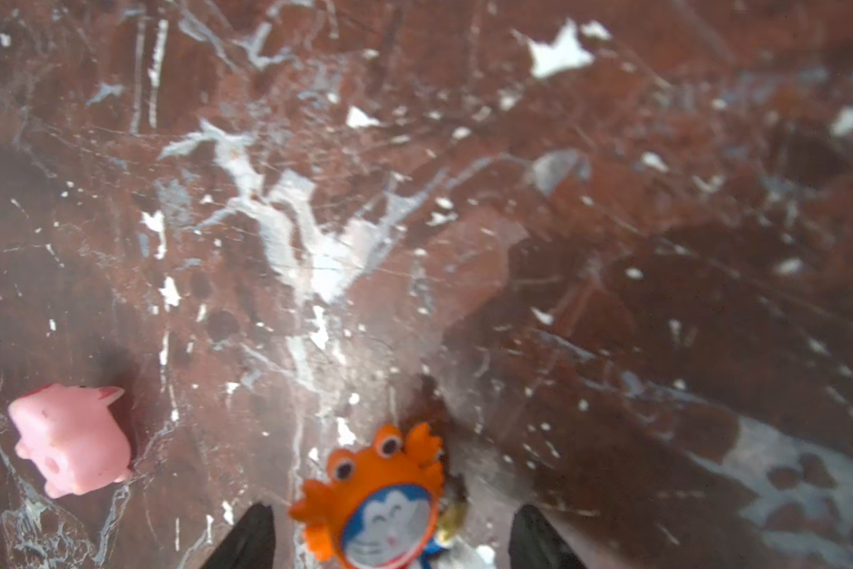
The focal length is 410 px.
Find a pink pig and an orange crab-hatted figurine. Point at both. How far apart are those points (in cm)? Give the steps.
Pink pig: at (72, 441), depth ≈ 15.3 cm
Orange crab-hatted figurine: at (367, 514), depth ≈ 9.7 cm
Difference across the image ≈ 11.3 cm
Depth difference = 15.3 - 9.7 = 5.6 cm
Distance = sqrt(difference across the image^2 + depth difference^2) = sqrt(11.3^2 + 5.6^2) = 12.6 cm
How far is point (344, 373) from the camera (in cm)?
12.5
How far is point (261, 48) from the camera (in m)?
0.120
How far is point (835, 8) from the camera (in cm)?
7.1
